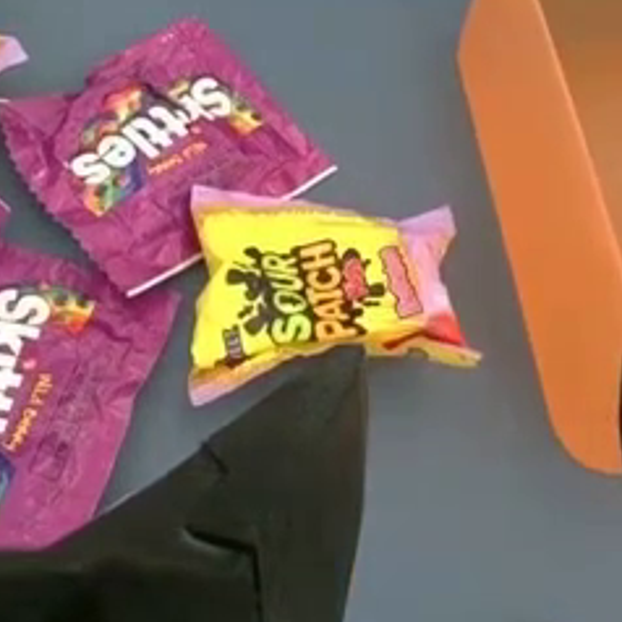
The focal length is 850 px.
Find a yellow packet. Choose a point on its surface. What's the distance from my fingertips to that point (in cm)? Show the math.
Where the fingertips would meet: pixel (506, 376), depth ≈ 10.9 cm
Yellow packet: pixel (322, 294), depth ≈ 22.9 cm
Ahead = object depth − fingertip depth = 22.9 − 10.9 = 12.0 cm
Right of the fingertips ≈ -3.8 cm
Down from the fingertips ≈ -0.2 cm
Total distance = √(ahead² + right² + down²) = √(12.0² + (-3.8)² + (-0.2)²) = 12.6 cm
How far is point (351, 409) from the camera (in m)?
0.09
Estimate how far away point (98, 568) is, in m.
0.04
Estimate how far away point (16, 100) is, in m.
0.25
